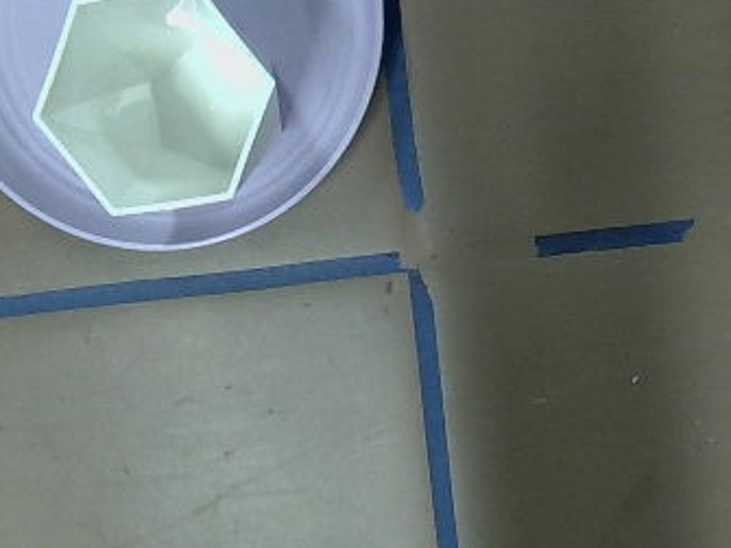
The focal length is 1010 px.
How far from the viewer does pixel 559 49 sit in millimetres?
455

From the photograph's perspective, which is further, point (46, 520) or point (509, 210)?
point (46, 520)

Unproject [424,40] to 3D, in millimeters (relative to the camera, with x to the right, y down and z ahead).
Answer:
(27, -107, 458)

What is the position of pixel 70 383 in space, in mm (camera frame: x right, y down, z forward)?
(-140, 52, 493)

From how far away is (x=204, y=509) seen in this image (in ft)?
1.632

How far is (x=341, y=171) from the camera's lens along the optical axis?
0.469 m

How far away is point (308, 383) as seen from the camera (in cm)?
48.5

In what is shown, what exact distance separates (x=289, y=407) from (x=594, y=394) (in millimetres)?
146

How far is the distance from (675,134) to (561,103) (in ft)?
0.179

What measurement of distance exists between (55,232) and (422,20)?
0.647ft

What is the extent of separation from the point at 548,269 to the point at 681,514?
0.449 feet

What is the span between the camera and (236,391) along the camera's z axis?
488 mm

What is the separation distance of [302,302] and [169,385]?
7.6 centimetres

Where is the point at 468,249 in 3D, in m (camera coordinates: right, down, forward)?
(0.048, -0.011, 0.471)

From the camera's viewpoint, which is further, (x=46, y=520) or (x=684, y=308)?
(x=46, y=520)

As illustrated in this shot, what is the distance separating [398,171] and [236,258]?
86mm

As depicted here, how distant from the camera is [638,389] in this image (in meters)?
0.475

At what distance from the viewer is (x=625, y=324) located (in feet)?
1.544

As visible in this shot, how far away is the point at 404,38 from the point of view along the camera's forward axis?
0.459 metres

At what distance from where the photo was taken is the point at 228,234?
45.0cm
